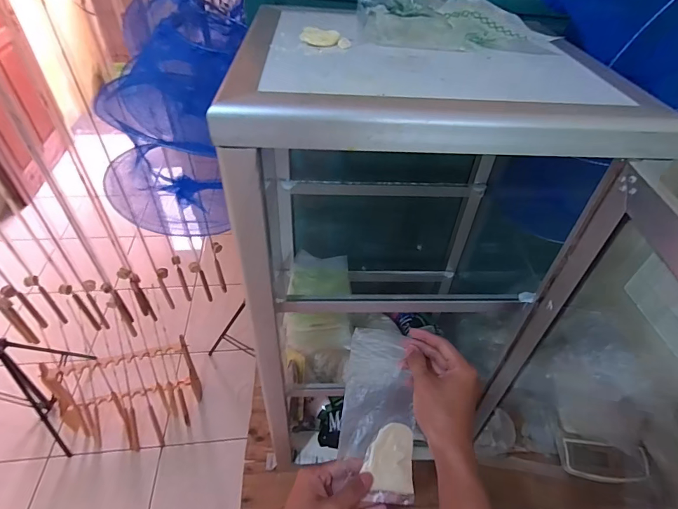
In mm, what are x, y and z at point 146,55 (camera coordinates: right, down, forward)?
(-272, -283, 556)

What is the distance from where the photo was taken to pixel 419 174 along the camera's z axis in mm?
766

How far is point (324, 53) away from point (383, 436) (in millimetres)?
436

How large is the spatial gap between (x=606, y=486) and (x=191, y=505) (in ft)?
4.095

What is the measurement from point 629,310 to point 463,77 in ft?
2.245

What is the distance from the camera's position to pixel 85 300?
1229mm

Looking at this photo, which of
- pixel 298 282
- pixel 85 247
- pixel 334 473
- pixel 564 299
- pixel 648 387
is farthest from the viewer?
pixel 85 247

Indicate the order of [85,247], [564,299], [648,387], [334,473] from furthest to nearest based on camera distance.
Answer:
1. [85,247]
2. [648,387]
3. [334,473]
4. [564,299]

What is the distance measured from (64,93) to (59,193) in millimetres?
266

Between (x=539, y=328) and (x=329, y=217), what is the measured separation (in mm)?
473

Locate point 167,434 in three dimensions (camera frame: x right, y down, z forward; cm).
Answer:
(-65.9, 69.0, 154.0)

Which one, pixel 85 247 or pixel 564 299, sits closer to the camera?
pixel 564 299

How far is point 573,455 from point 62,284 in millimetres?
1344

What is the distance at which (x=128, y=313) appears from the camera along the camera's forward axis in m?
1.330

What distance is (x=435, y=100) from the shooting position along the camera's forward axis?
0.297m

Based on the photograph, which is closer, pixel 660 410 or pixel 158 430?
pixel 660 410

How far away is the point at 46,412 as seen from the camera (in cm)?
145.2

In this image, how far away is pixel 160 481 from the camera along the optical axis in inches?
55.99

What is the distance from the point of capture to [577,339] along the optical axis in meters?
0.853

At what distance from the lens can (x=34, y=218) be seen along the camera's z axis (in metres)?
1.029

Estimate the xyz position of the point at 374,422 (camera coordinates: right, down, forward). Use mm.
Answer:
(44, 207, 488)

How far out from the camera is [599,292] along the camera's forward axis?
32.17 inches

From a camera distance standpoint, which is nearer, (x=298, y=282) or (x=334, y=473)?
(x=334, y=473)
